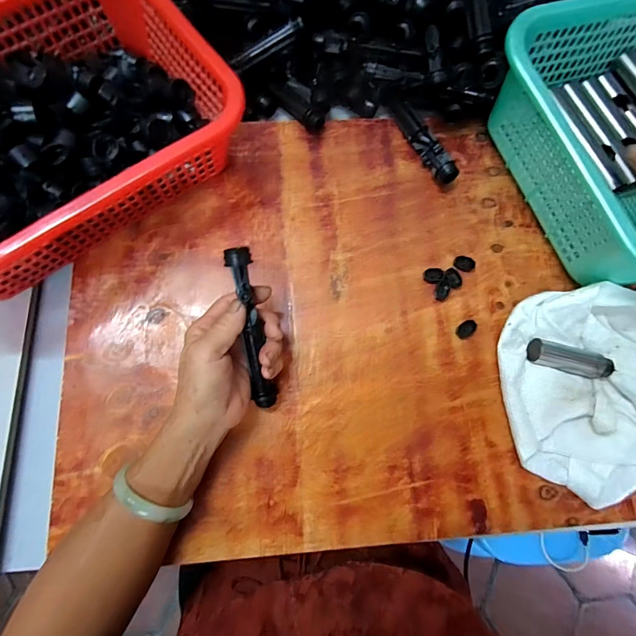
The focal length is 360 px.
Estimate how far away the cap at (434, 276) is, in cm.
37.6
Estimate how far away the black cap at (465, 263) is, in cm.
38.1
